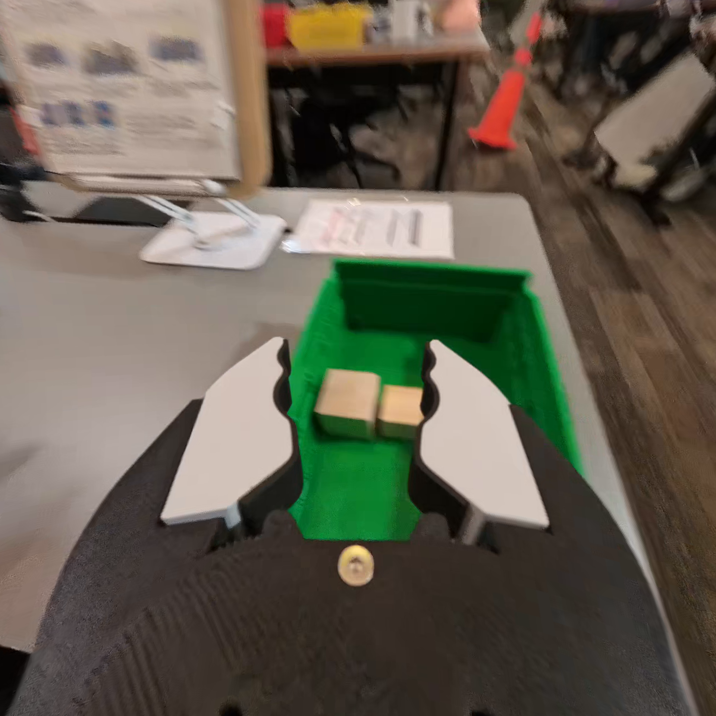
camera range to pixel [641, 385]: 111.1 cm
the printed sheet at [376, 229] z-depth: 55.6 cm
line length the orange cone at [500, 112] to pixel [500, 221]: 253.1 cm
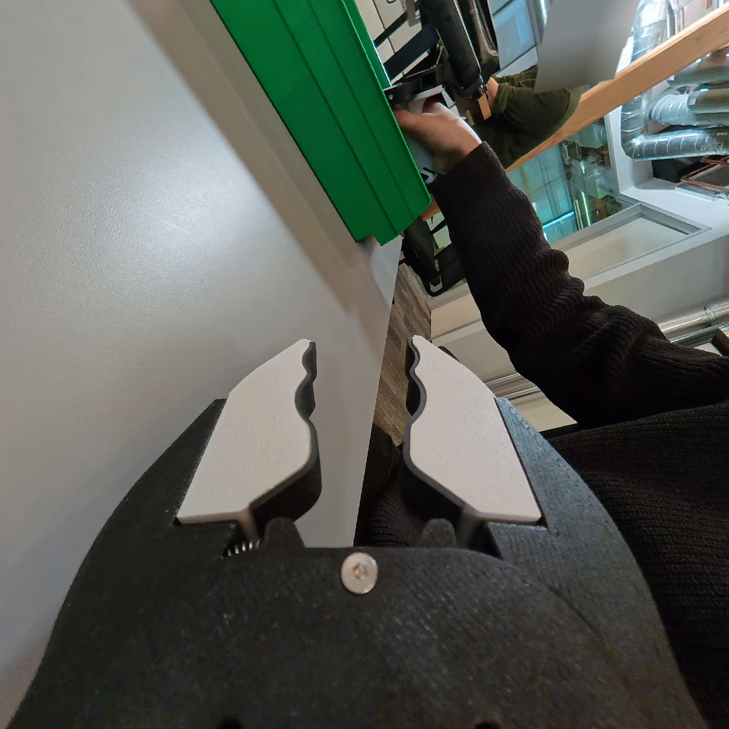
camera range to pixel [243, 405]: 9.0 cm
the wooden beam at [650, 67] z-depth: 193.4 cm
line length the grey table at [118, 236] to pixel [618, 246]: 410.1 cm
